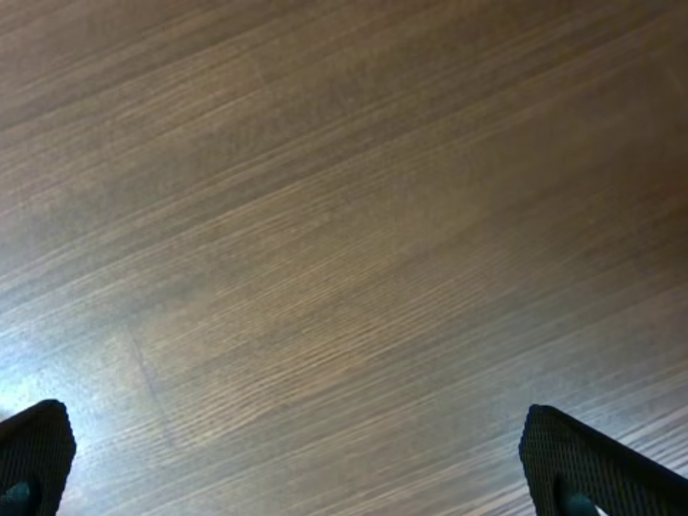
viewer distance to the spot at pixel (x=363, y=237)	33 cm
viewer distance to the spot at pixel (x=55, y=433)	8 cm
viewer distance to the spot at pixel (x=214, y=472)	32 cm
